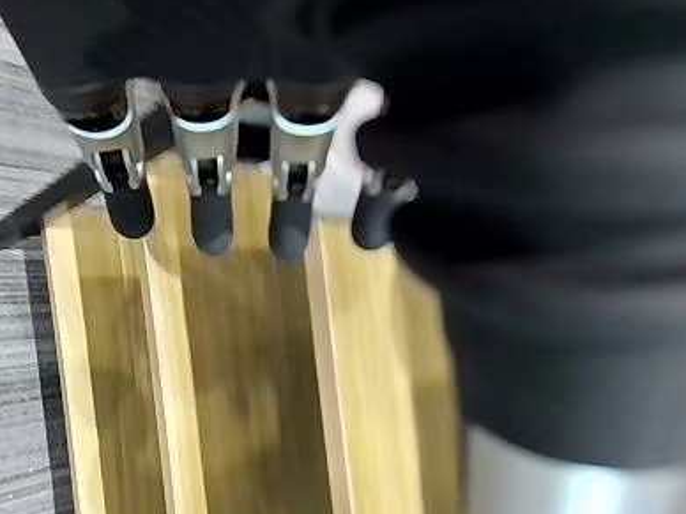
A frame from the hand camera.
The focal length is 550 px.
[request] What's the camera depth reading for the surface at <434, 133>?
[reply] 2.5 inches
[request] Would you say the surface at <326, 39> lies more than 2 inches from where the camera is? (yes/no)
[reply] yes
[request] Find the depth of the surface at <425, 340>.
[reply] 17.8 inches
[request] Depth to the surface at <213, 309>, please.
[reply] 19.3 inches
